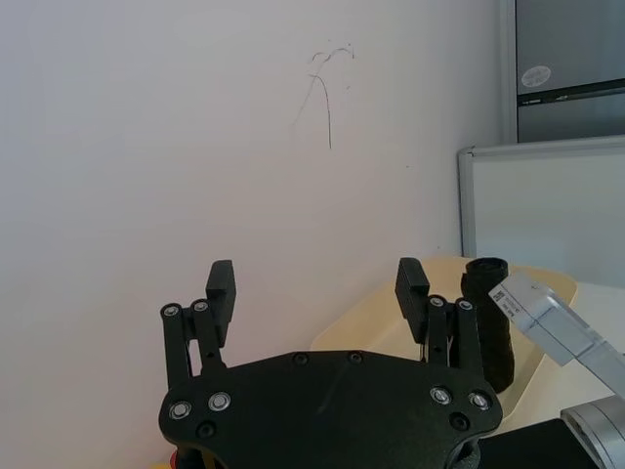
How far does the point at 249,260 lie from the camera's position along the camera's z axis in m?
0.49

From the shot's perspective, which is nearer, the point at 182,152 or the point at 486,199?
the point at 182,152

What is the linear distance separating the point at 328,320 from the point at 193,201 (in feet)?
1.01

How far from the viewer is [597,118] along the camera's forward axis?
97.0 cm

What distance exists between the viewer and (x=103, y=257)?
0.36 metres

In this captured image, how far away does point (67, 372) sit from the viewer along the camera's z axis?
1.125 ft

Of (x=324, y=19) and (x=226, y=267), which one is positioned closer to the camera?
(x=226, y=267)

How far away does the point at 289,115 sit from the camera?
516 millimetres

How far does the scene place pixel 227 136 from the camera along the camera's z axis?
0.45m

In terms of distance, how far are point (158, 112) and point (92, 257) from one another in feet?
0.50

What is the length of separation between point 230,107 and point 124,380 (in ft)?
1.03

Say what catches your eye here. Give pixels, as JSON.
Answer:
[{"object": "garbage bag", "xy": [488, 323]}]

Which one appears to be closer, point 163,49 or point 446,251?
point 163,49

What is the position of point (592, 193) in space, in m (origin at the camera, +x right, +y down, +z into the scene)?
(0.570, -0.086, 0.773)

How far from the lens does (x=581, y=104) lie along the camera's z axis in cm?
98.4

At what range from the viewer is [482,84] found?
1011 mm

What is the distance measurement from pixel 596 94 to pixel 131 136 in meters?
1.10

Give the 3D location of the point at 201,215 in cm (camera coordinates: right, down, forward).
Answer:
(-12.3, -2.3, 43.2)
